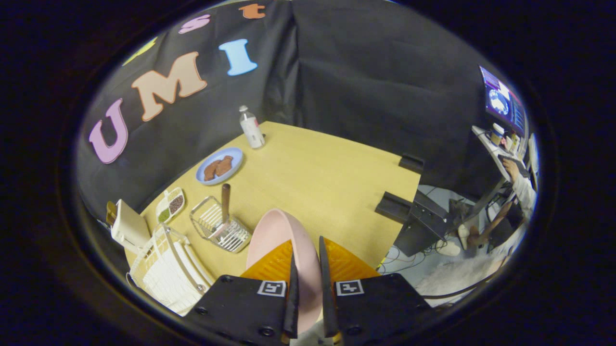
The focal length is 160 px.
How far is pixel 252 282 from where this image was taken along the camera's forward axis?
61 millimetres

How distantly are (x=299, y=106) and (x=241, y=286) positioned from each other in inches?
47.86

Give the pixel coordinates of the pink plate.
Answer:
(282, 238)

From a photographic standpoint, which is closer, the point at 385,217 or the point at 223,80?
the point at 385,217

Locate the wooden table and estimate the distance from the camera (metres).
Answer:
(317, 178), 0.435 metres

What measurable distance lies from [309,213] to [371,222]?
141 millimetres

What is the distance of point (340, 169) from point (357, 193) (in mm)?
112

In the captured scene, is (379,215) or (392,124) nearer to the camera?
(379,215)

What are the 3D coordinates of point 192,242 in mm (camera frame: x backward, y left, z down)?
(-300, 322, 197)

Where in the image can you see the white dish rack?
(166, 266)

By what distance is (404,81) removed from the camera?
59.5cm

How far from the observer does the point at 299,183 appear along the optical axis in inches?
16.80

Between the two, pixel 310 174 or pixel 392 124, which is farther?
pixel 392 124

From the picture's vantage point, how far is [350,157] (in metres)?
0.491

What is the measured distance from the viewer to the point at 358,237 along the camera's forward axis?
286 mm

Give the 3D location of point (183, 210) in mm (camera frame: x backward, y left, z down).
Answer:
(-398, 443, 122)

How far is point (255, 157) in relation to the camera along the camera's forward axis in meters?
0.569

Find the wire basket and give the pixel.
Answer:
(221, 228)

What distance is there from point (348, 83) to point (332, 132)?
453mm

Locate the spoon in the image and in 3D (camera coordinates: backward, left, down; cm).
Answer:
(224, 204), at (-21.6, 13.5, 4.5)

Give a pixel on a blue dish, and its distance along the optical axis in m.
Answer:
(220,165), 0.539 m

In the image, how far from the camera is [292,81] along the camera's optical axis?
35.14 inches

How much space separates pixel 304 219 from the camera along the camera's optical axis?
33.6 cm
